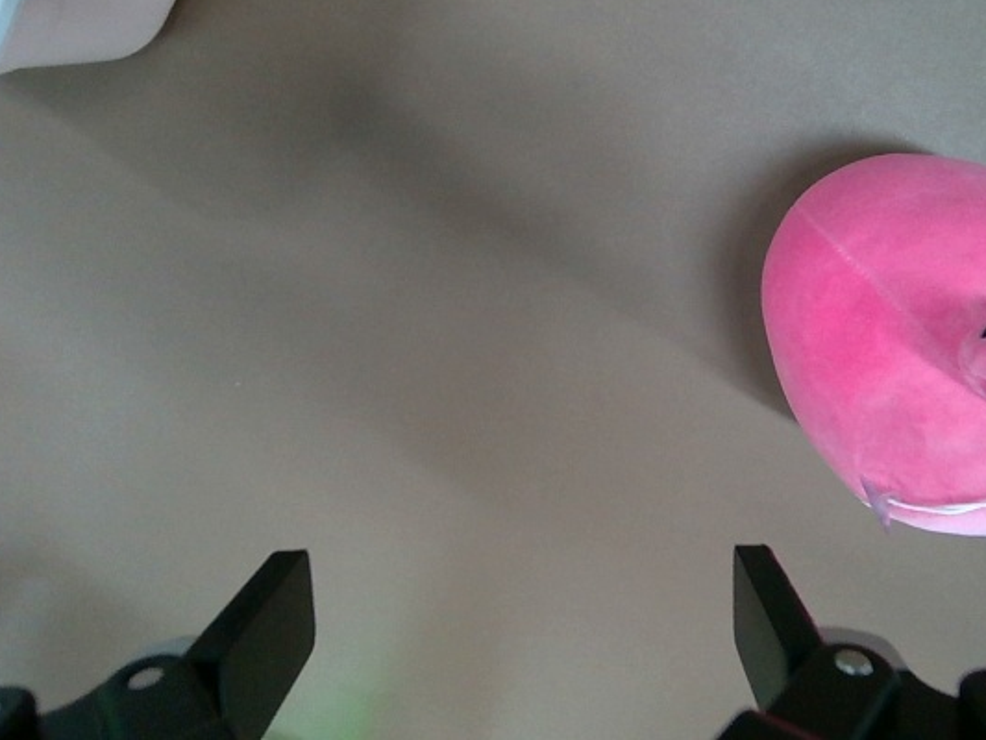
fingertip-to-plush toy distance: 18.7 cm.
